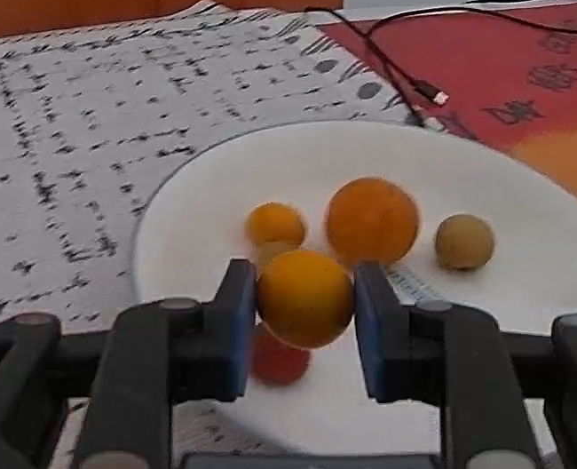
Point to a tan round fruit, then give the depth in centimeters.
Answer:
(463, 241), 28.7 cm
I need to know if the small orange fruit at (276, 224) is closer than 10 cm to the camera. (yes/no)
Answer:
no
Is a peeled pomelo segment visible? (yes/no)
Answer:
no
